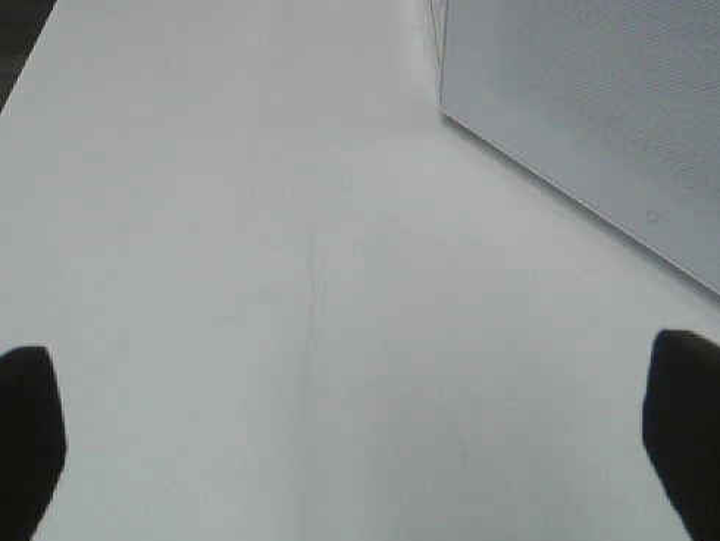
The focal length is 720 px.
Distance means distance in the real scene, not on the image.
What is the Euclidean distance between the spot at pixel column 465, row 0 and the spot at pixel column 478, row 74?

Roughly 0.050 meters

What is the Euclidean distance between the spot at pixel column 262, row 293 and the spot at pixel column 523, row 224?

Roughly 0.174 meters

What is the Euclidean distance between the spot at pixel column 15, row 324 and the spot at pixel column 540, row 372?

Roughly 0.312 meters

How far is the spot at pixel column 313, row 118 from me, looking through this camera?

Roughly 0.547 meters

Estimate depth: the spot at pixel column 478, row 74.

Roughly 0.478 meters

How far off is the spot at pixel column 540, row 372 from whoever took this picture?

Roughly 0.405 meters

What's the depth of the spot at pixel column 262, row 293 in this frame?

Roughly 0.450 meters

